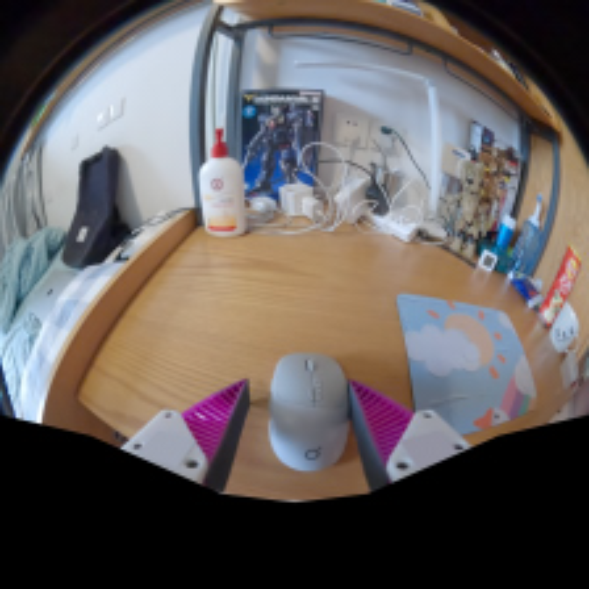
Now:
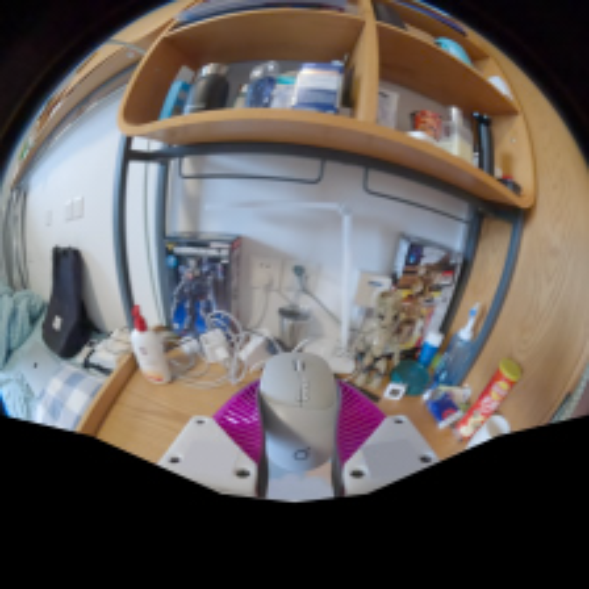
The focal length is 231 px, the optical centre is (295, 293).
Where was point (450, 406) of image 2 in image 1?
[532, 289]
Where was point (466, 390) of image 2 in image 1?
[538, 281]
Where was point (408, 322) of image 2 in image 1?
[487, 200]
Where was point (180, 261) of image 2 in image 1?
[260, 111]
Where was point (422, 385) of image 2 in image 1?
[506, 263]
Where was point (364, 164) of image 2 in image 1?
[441, 55]
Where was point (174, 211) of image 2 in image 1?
[247, 78]
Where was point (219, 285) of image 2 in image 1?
[307, 132]
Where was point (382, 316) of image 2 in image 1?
[470, 181]
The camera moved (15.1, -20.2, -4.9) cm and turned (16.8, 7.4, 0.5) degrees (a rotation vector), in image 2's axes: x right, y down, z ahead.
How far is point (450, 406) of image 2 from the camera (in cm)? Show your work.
Same point in image 1: (532, 289)
Lens distortion: too large to triangulate
Depth by eye ≈ 42.9 cm
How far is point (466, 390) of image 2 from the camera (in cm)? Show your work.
Same point in image 1: (538, 281)
Lens distortion: too large to triangulate
Depth by eye ≈ 46.6 cm
